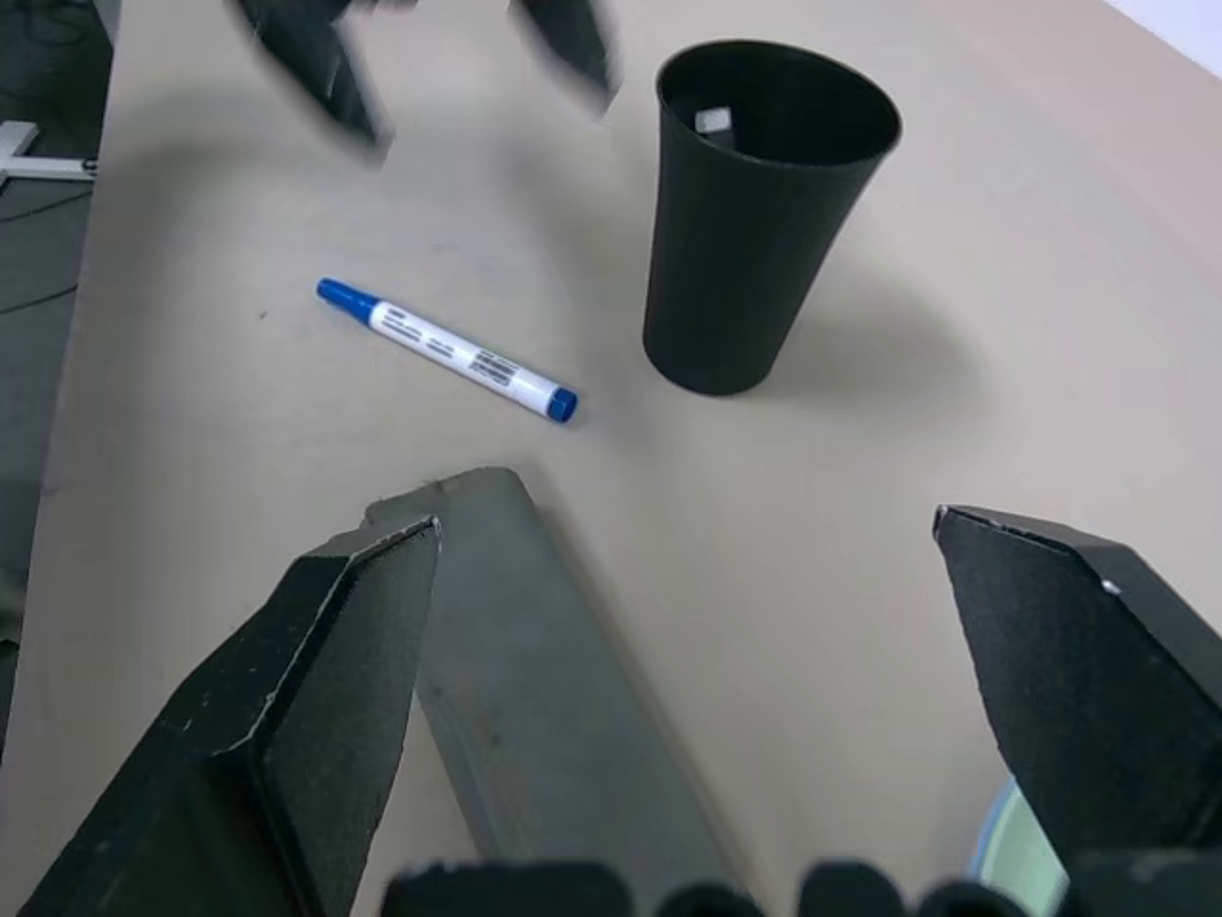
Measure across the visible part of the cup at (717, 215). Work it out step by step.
Actual span: about 12.2 cm
Opposite edges: (646, 345), (808, 53)
Span in the image = sqrt((808 - 646)^2 + (345 - 53)^2) = 334 px
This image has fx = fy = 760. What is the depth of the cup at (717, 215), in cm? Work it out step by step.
Distance = focal length * actual span / span in the image = 760 * 12.2 / 334 = 27.8 cm
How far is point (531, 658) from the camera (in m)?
0.22
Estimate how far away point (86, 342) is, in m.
0.29
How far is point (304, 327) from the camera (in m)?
0.31
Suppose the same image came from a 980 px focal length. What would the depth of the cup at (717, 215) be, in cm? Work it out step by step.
Distance = focal length * actual span / span in the image = 980 * 12.2 / 334 = 35.8 cm
